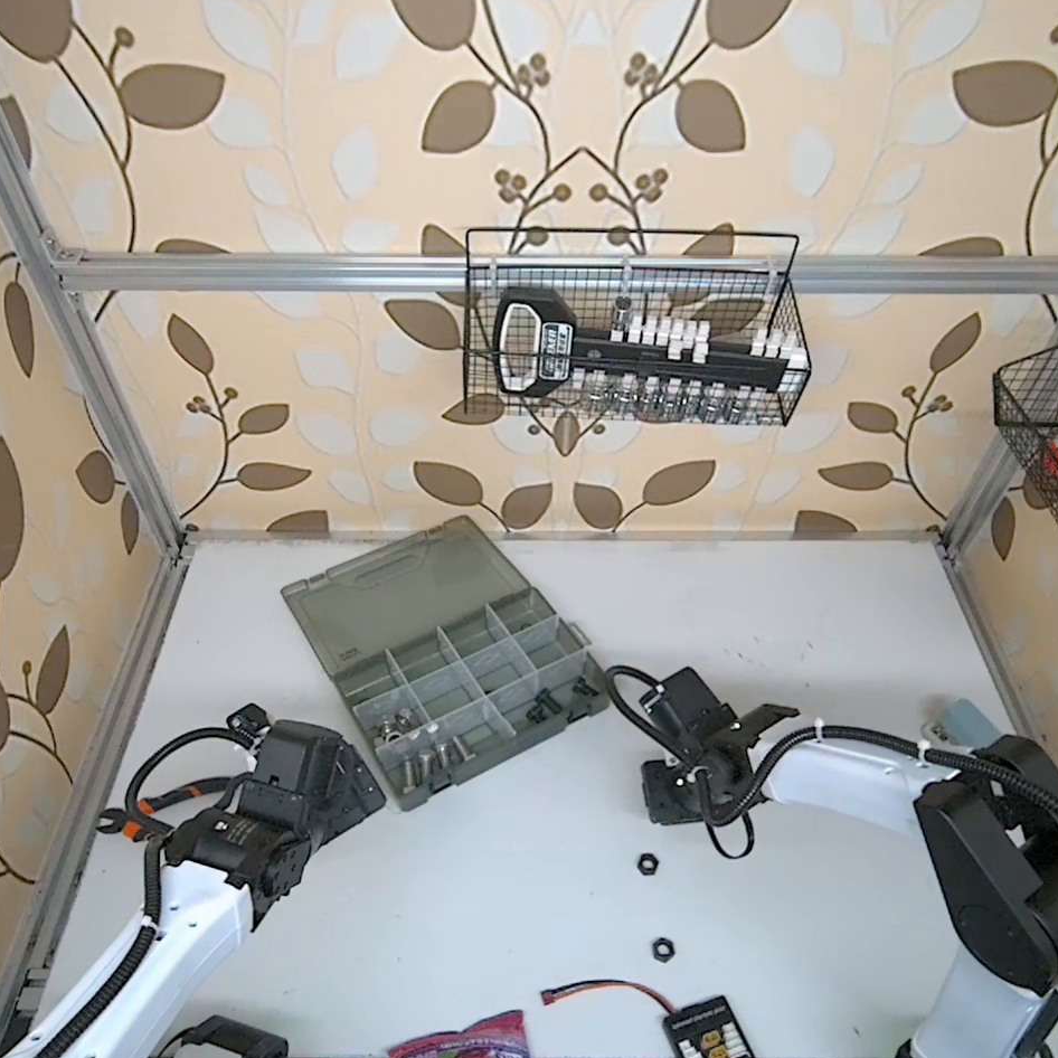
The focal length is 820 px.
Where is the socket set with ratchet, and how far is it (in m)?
(624, 367), 0.850 m
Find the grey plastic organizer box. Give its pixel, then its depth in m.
(443, 657), 1.082 m
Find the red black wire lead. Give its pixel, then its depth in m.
(547, 994), 0.824 m
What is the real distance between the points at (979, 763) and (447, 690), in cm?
65.2
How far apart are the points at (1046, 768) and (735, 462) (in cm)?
72.2
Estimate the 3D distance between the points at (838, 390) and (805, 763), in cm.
62.0
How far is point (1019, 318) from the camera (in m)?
0.988
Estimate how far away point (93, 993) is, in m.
0.474
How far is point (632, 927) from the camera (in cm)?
90.8
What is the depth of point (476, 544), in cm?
121.4
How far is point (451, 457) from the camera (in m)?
1.152
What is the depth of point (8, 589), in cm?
89.1
